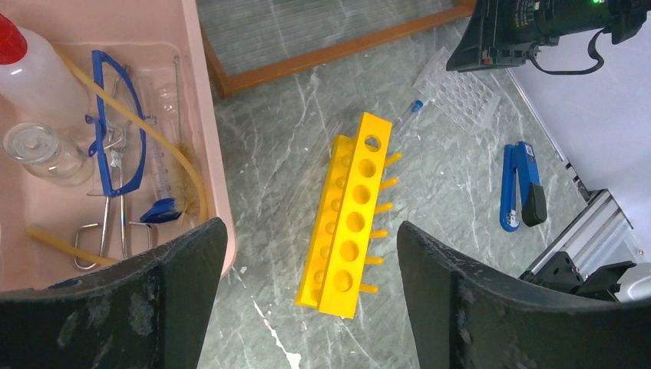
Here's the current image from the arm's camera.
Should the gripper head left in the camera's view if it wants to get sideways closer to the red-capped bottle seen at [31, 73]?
Yes
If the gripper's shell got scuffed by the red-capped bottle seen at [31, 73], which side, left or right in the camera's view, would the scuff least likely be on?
Right
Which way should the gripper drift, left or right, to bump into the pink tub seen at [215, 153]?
Left
